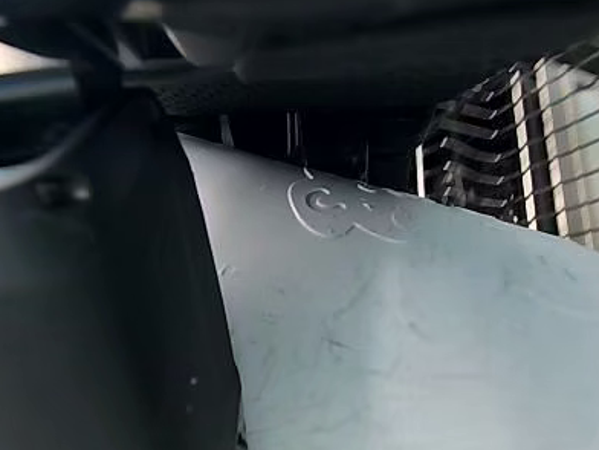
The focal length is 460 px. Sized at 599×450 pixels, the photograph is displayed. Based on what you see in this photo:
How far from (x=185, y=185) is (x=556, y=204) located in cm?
45.4

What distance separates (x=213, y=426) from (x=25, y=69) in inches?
1.98

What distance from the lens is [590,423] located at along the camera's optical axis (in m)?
0.080

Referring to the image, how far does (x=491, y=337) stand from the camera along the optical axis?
81mm

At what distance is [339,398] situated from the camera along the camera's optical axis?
78 mm

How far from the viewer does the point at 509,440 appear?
7.9 centimetres

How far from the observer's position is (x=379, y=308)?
3.16 inches

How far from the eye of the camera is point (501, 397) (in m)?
0.079

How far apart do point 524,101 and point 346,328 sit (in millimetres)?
453

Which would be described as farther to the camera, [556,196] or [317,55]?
[556,196]

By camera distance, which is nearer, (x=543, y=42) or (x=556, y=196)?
(x=543, y=42)

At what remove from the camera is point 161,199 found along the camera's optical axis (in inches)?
2.15

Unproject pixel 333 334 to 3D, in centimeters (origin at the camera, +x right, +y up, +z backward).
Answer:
(0.6, -1.9, -7.9)

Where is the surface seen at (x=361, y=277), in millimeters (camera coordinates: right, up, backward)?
(11, -10, -82)

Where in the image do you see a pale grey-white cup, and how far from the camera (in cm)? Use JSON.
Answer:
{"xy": [437, 349], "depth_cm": 8.0}

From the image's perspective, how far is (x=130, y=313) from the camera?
50 millimetres

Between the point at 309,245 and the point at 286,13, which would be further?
the point at 309,245

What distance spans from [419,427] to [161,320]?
51 millimetres
